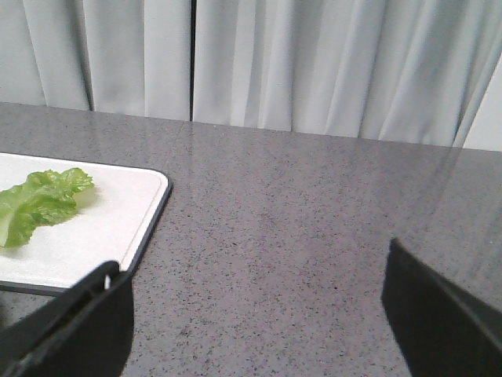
**Question:** Identify whether the lettuce @ <39, 202> is left or right of the gripper in the image.
**Answer:** Left.

**Question:** how far ahead of the gripper tips is the lettuce @ <39, 202> along its axis
**Answer:** 32.7 centimeters.

**Question:** In gripper-forward terms, how far away is the cutting board @ <112, 227> from the tips?
**Answer:** 31.2 centimeters.

**Question:** How far to the side of the end effector does the cutting board @ <112, 227> lie?
**Answer:** Left by 16.7 centimeters.

